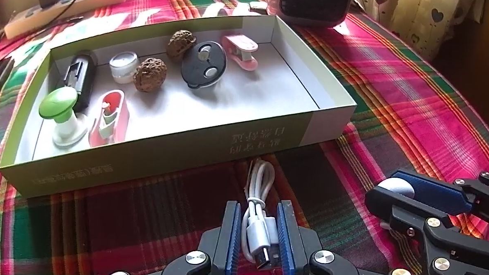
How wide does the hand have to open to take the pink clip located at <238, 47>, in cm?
2.6 centimetres
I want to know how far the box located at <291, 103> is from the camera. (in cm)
20.6 centimetres
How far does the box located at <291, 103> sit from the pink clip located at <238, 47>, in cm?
6.7 centimetres
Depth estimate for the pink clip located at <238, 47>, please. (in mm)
209 millimetres
